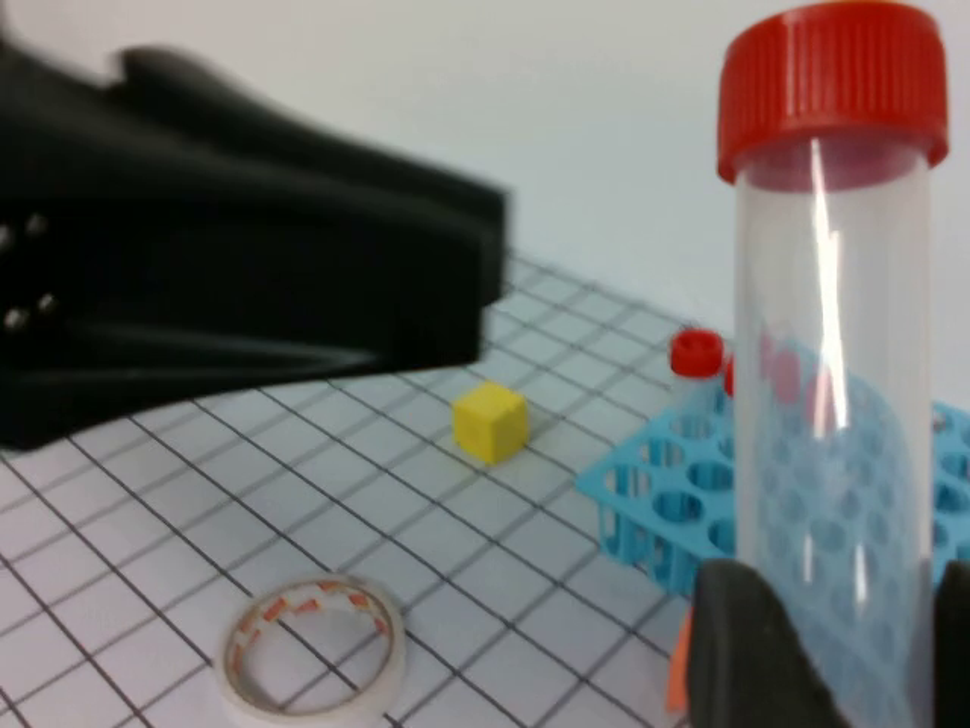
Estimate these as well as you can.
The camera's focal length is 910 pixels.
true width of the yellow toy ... 46 millimetres.
